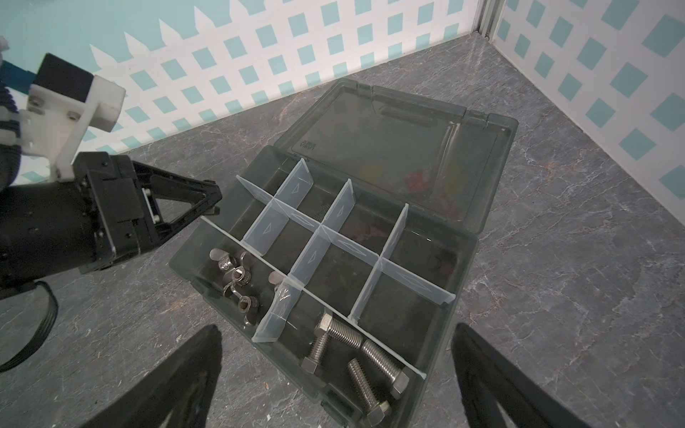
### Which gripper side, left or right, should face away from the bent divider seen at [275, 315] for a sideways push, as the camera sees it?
Right

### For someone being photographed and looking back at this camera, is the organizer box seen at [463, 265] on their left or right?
Left

